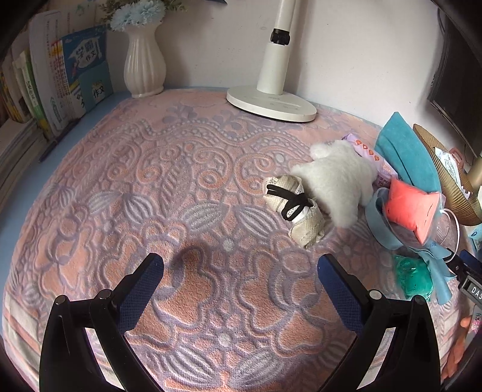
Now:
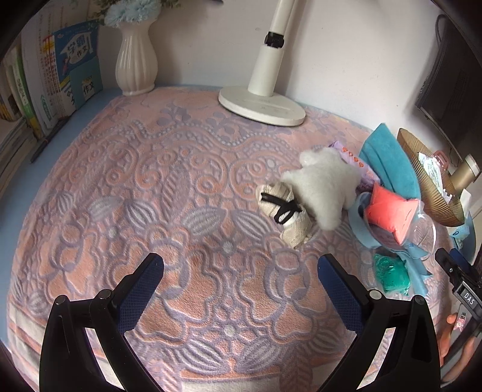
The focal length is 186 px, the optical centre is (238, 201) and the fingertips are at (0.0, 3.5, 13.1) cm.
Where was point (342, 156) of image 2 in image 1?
[355, 149]
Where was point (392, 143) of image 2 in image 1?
[407, 133]
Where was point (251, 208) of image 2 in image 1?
[257, 203]
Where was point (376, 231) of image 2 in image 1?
[396, 229]
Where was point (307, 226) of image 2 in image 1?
[319, 222]
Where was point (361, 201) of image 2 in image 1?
[378, 196]
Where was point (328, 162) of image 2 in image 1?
[341, 154]
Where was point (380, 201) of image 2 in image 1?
[399, 195]
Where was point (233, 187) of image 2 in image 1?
[238, 181]
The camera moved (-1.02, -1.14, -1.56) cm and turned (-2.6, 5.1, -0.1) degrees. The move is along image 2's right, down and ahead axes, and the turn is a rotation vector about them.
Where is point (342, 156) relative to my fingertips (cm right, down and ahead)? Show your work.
Same point in image 1: (355, 149)
Lens distortion: too large to triangulate
Depth by eye ≈ 19.7 cm
Right of the camera ≈ 12.6 cm
Down from the camera ≈ -5.5 cm
Offset = (right, down, depth) - fingertips = (12.6, -5.5, 19.7) - (0.0, 3.5, 13.1) = (12.6, -9.0, 6.6) cm
Between the fingers? no
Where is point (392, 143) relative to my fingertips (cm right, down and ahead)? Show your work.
Same point in image 1: (407, 133)
Lens distortion: too large to triangulate
Depth by eye ≈ 15.4 cm
Right of the camera ≈ 18.0 cm
Down from the camera ≈ -6.8 cm
Offset = (right, down, depth) - fingertips = (18.0, -6.8, 15.4) - (0.0, 3.5, 13.1) = (18.0, -10.3, 2.3) cm
Between the fingers? no
